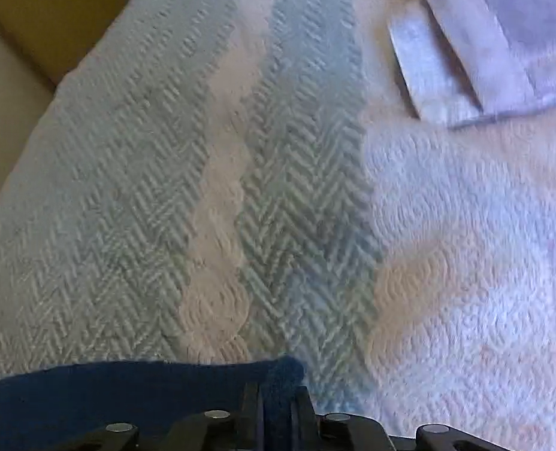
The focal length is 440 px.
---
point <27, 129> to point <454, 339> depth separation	115.1 centimetres
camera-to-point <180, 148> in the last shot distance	28.2 centimetres
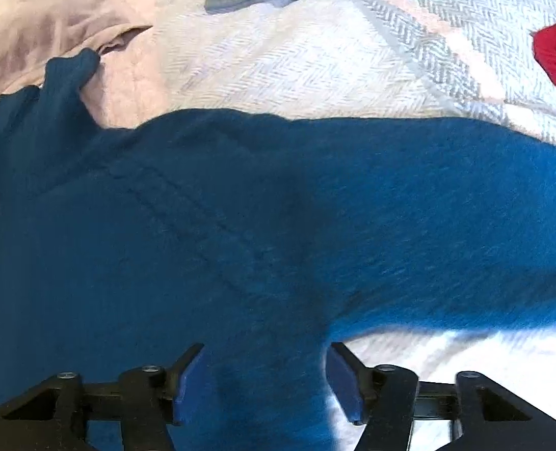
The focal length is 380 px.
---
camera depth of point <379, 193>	22.6 centimetres
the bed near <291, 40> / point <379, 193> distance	19.6 centimetres
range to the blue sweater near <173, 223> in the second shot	24.1 centimetres
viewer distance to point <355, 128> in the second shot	26.1 centimetres
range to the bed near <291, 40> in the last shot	33.3 centimetres
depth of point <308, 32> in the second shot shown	33.5 centimetres
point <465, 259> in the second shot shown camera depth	19.5 centimetres
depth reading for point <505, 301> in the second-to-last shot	14.7 centimetres
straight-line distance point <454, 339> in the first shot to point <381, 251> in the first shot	4.8 centimetres
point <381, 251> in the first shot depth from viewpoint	18.0 centimetres
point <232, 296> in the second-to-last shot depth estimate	19.9 centimetres
